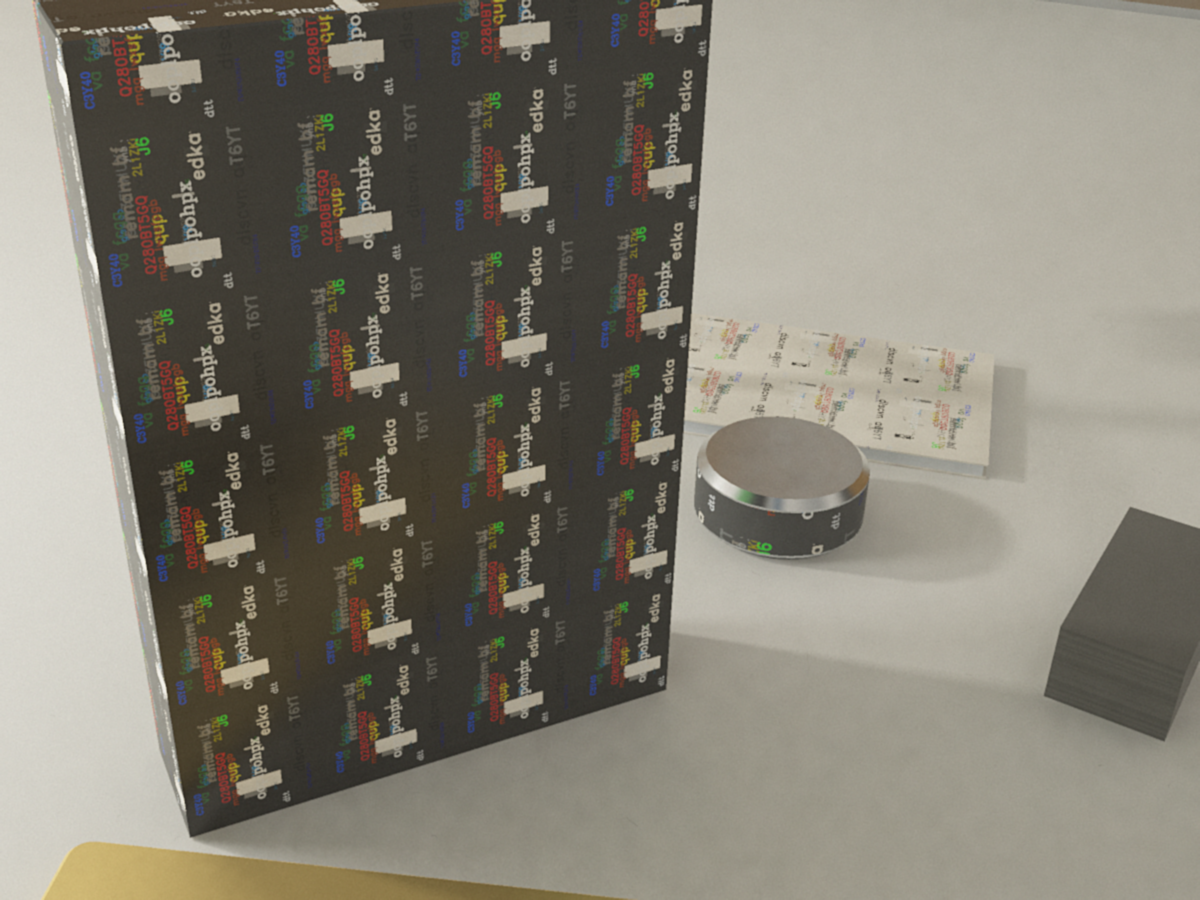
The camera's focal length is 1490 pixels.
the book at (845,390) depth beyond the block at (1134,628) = 0.224 metres.
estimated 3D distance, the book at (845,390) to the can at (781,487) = 0.154 metres.
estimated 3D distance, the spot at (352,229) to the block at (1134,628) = 0.367 metres.
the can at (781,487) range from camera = 0.711 metres.
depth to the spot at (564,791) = 0.585 metres.
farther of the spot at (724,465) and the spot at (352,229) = The spot at (724,465).
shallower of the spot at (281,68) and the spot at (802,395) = The spot at (281,68).
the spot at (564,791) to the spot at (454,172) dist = 0.250 metres.
